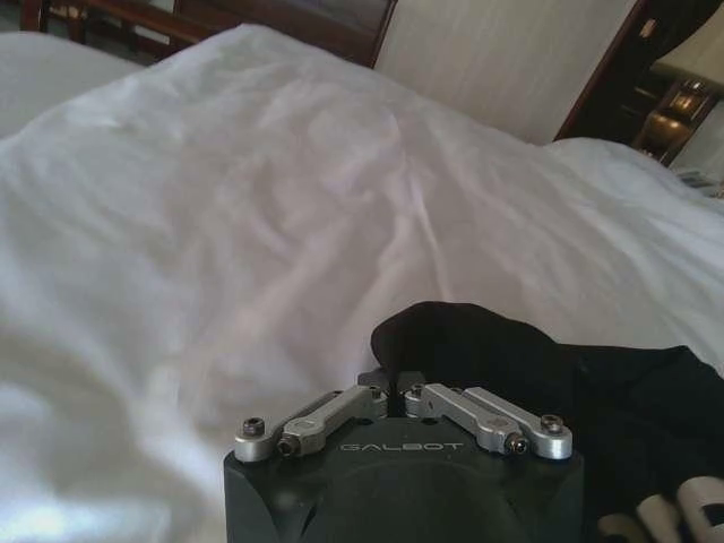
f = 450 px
**Question:** Depth-wise, which is further back, the surface at (315,326) or the surface at (386,65)?
(A) the surface at (386,65)
(B) the surface at (315,326)
**Answer:** (A)

**Question:** how far away is the surface at (89,493) from the surface at (695,140)
(A) 8325 millimetres
(B) 4802 millimetres
(C) 2770 millimetres
**Answer:** (C)

**Question:** How far away from the viewer does the surface at (532,58) sit?
(A) 5680 millimetres
(B) 3038 millimetres
(C) 10619 millimetres
**Answer:** (B)

**Question:** the surface at (695,140) or the surface at (227,57) nearer to camera
(A) the surface at (695,140)
(B) the surface at (227,57)
**Answer:** (B)

**Question:** Estimate depth: the surface at (49,367).
(A) 108 millimetres
(B) 203 millimetres
**Answer:** (B)

**Question:** In three-dimensional space, how far apart are the surface at (532,58) and the surface at (315,326)?
(A) 3364 millimetres
(B) 5969 millimetres
**Answer:** (A)

**Question:** quick q: the surface at (89,493) under 80 millimetres from the cam?
(A) Yes
(B) No
**Answer:** (B)

